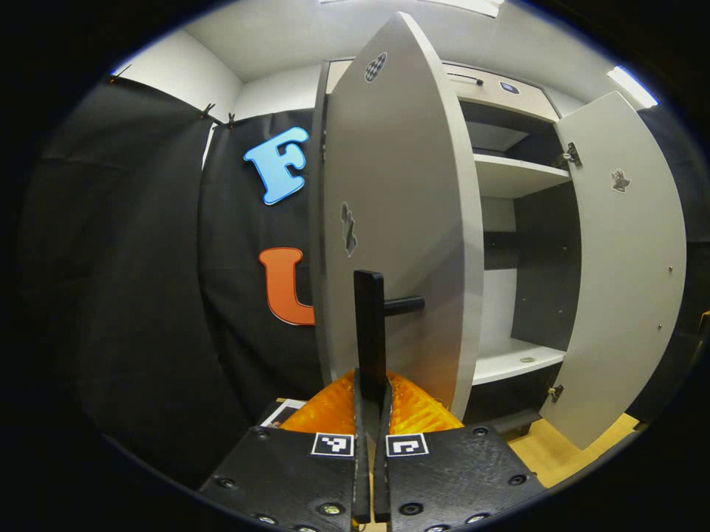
Checking: how far is point (x=282, y=166) from my camera right now?
635 mm
More than 1000 mm between the camera and point (x=273, y=216)? (Y/N)
N
Compute the depth of point (x=230, y=316) in camera coordinates.
654 mm
